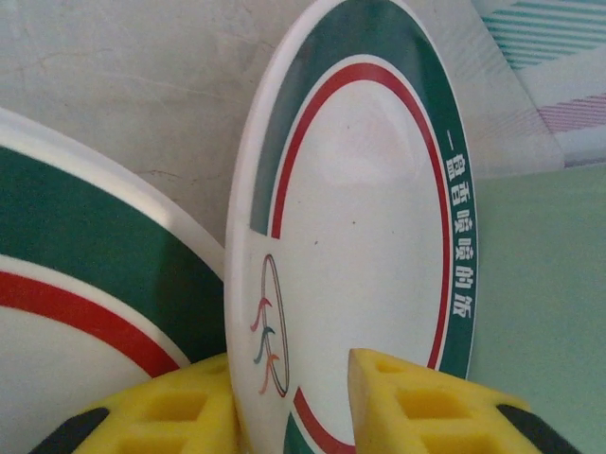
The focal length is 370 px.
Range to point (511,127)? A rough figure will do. About 316 mm.
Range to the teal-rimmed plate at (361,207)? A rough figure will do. About 136 mm.
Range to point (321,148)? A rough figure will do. About 116 mm.
